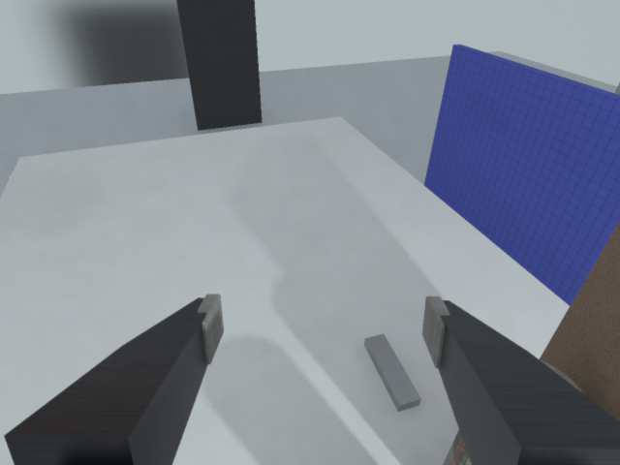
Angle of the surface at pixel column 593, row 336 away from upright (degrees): 0°
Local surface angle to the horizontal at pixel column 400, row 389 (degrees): 0°
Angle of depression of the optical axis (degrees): 36°
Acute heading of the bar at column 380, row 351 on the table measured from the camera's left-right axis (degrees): 73°
